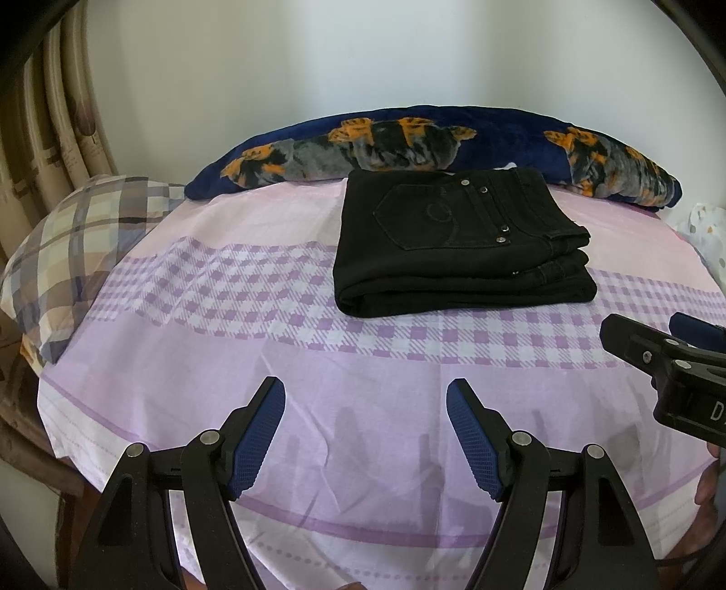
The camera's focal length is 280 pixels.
So how far away from us is pixel (x=282, y=263) in this picture?
A: 54.5cm
B: 8.5cm
C: 15.8cm
D: 29.4cm
D
So how far away from us is pixel (x=340, y=120) in this picture?
A: 66.2cm
B: 23.7cm
C: 39.6cm
C
So how far away from us is pixel (x=511, y=214) in this picture?
A: 26.4cm
B: 13.3cm
C: 18.7cm
D: 9.4cm
A
